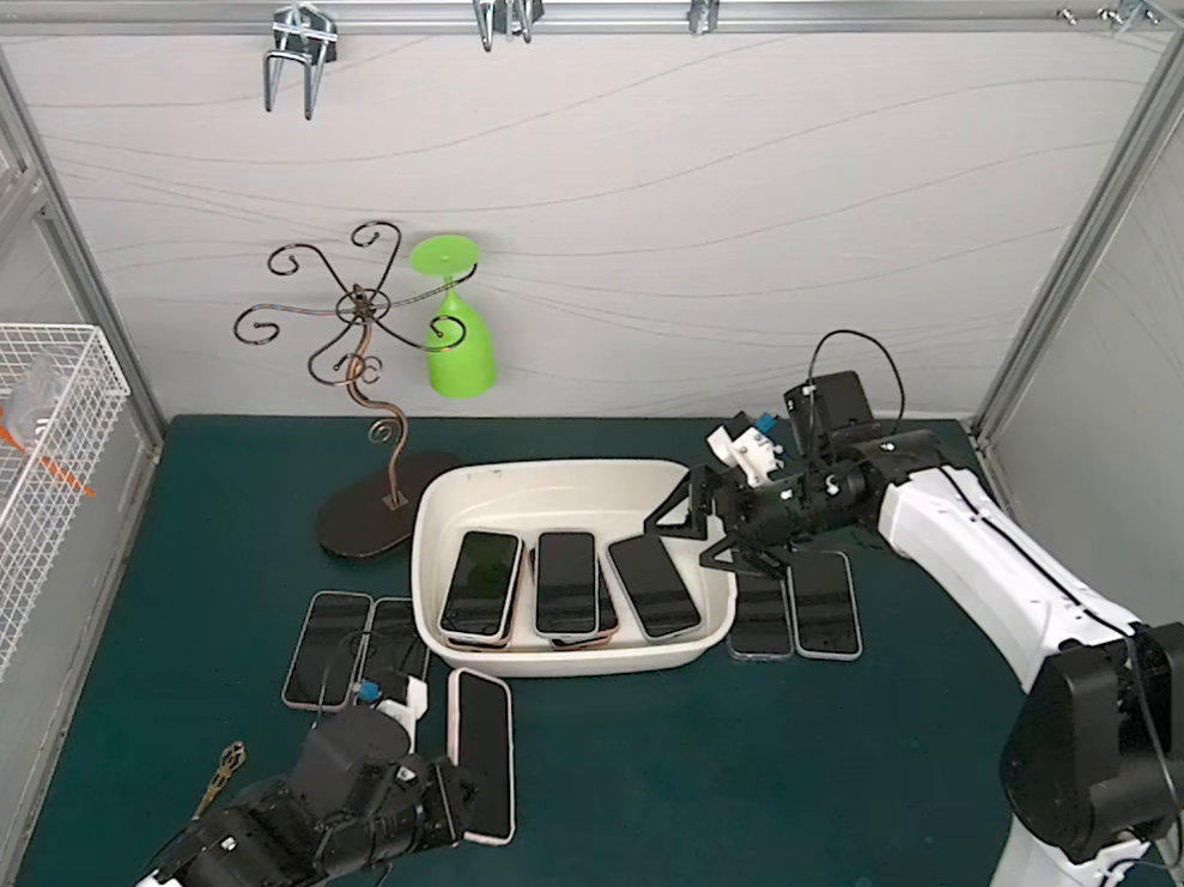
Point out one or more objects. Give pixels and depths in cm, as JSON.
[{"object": "phone in white case", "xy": [750, 636], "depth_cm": 101.2}, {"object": "diagonal phone white case", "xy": [825, 618], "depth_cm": 102.3}, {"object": "black wire cup stand", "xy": [370, 303], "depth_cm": 91.6}, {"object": "metal double hook", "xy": [298, 29], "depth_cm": 79.9}, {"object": "green plastic goblet", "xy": [462, 356], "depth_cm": 101.2}, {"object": "gold fork", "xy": [236, 757], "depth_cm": 92.8}]
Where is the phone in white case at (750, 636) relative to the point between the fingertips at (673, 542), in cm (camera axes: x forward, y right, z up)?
13.9, 11.0, -11.3
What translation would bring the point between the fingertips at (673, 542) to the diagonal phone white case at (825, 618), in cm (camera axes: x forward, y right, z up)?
15.0, 20.0, -9.4
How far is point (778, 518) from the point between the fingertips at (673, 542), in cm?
13.2
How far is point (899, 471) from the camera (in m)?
0.642
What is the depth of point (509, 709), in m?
0.846
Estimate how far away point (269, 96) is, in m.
0.739
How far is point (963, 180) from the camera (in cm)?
99.9
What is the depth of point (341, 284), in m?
0.934
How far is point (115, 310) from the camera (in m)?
1.099
